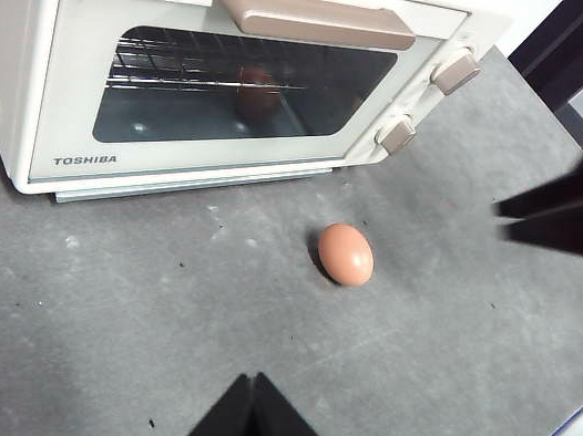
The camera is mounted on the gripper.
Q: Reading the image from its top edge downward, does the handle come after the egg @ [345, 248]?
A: No.
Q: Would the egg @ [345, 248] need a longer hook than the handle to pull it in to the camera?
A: Yes.
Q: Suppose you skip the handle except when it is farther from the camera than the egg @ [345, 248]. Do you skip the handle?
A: Yes.
